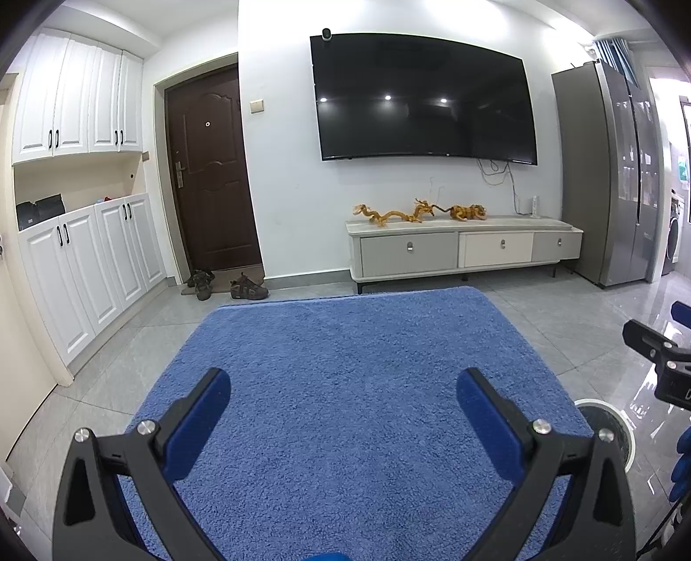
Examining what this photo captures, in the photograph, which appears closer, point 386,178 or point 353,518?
point 353,518

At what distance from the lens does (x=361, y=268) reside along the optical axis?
151.1 centimetres

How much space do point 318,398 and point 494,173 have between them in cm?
190.0

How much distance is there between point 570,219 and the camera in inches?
62.73

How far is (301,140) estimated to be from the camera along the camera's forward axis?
4.904 feet

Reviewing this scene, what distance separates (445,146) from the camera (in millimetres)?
1471

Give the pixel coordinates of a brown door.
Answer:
(212, 170)

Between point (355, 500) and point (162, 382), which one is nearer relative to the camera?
point (355, 500)

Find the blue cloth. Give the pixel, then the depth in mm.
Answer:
(348, 390), 327 mm

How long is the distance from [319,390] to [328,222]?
146.6 centimetres

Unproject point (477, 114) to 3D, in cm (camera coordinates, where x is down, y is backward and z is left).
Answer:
(-110.4, -137.4, -86.8)

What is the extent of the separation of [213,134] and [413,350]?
248.3 centimetres

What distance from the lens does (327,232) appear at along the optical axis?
1.73 metres

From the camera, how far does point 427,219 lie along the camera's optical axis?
1592 millimetres

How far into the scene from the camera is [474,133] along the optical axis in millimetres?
1429

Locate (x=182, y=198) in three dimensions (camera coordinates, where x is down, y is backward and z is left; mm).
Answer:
(-805, -2167, 1555)

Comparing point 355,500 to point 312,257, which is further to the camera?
point 312,257

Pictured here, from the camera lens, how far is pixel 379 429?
0.26 metres

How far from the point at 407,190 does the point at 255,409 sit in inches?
63.10
